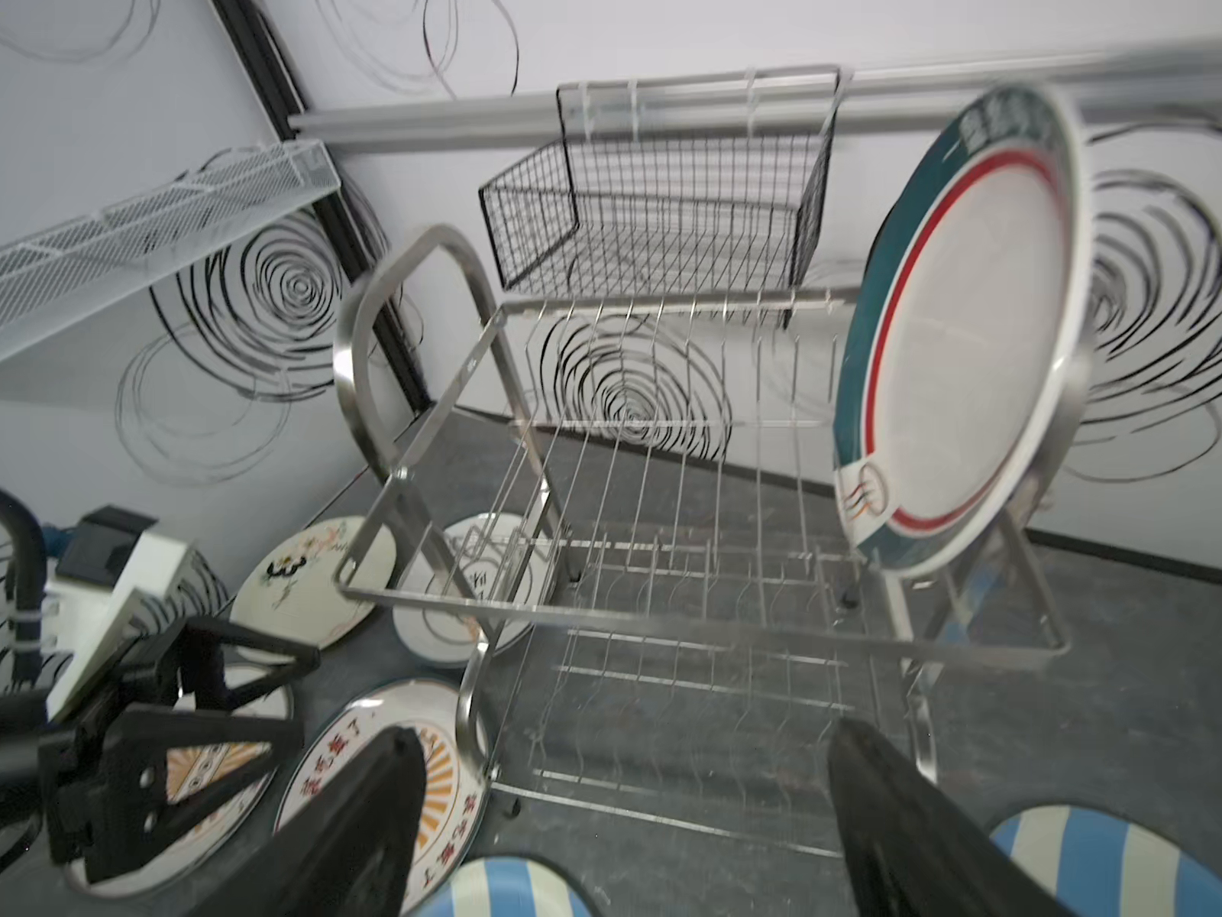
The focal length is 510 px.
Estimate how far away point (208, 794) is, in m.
0.254
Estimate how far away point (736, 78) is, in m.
0.433
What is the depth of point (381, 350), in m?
0.885
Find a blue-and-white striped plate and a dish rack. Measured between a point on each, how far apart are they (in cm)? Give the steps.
Blue-and-white striped plate: pixel (1111, 870), depth: about 37.0 cm
Dish rack: pixel (719, 390), depth: about 69.3 cm
Offset across the image: about 43.0 cm
Depth offset = 69.3 - 37.0 = 32.3 cm
Distance = sqrt(offset across the image^2 + depth offset^2) = sqrt(43.0^2 + 32.3^2) = 53.8 cm
